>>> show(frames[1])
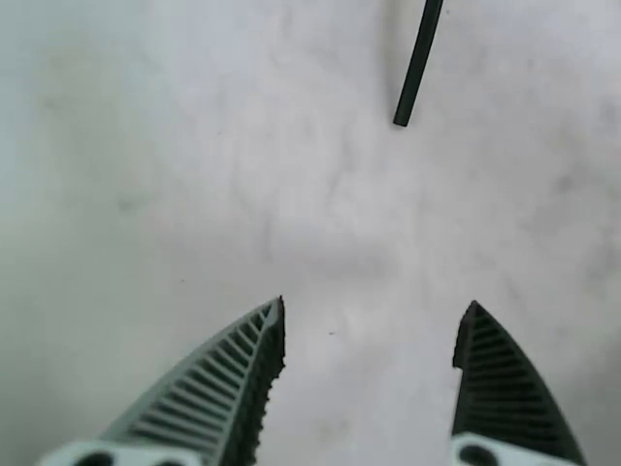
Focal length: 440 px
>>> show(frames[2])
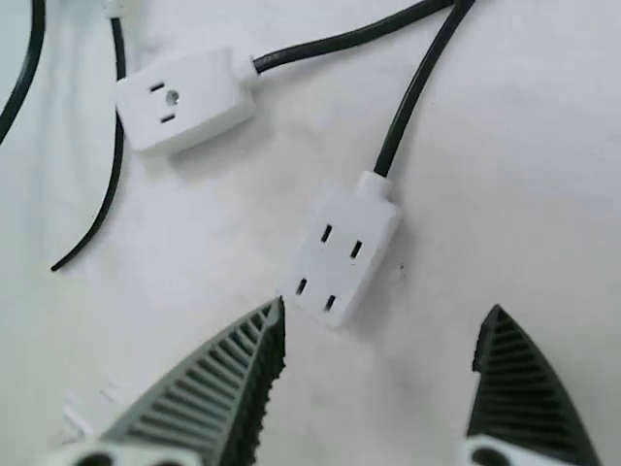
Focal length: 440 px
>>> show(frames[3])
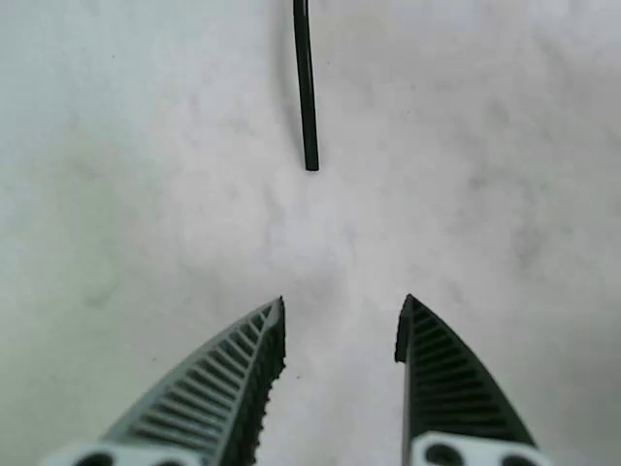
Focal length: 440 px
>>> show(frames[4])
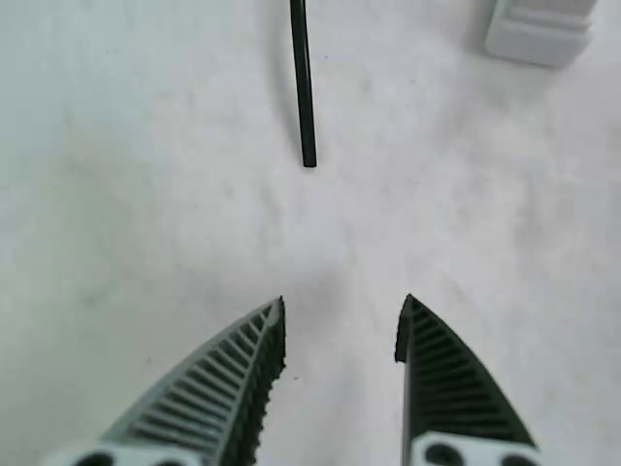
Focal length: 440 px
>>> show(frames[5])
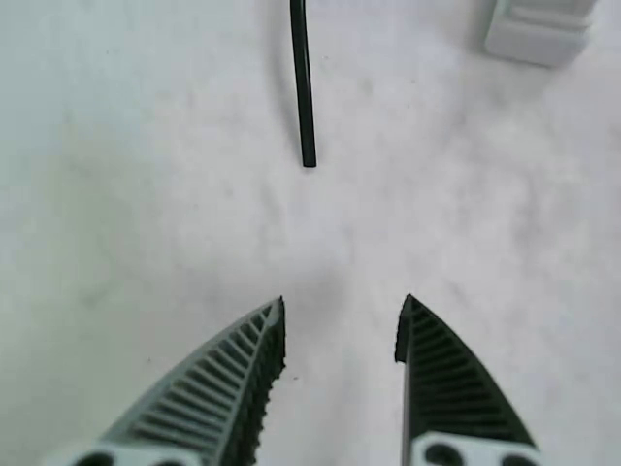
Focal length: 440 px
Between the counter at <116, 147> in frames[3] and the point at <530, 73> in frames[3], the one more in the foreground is the point at <530, 73> in frames[3].
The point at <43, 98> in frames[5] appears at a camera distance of 183 mm.
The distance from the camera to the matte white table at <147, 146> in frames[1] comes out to 162 mm.
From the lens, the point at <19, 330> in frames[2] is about 255 mm away.
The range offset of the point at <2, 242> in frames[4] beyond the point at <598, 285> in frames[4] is 43 mm.
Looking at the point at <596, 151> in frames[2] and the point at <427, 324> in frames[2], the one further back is the point at <427, 324> in frames[2].
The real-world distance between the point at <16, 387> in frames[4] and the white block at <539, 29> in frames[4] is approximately 230 mm.
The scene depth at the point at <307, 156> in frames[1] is 155 mm.
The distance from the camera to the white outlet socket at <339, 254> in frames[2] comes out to 166 mm.
